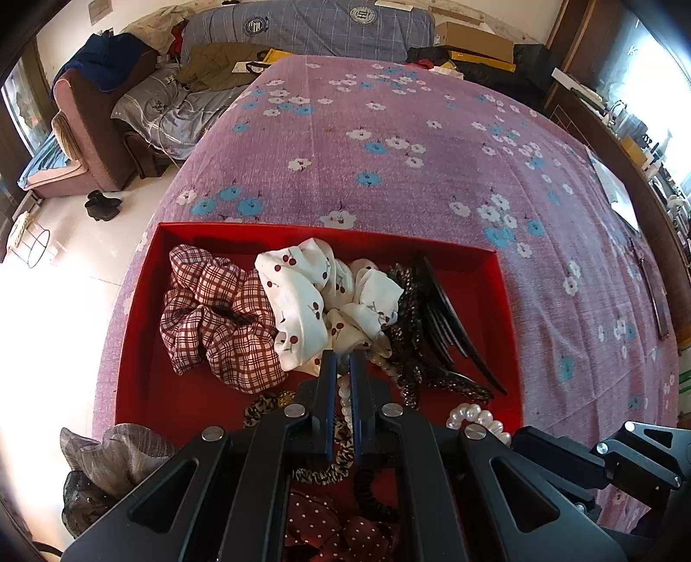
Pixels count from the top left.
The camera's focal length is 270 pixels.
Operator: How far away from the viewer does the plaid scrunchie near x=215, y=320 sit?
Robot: Roughly 0.126 metres
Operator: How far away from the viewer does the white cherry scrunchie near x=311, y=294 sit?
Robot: Roughly 0.124 metres
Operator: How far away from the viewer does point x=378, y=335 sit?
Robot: Roughly 0.131 metres
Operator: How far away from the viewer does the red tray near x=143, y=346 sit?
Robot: Roughly 0.126 metres
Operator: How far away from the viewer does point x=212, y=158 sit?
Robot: Roughly 0.221 metres
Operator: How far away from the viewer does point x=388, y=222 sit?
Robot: Roughly 0.211 metres
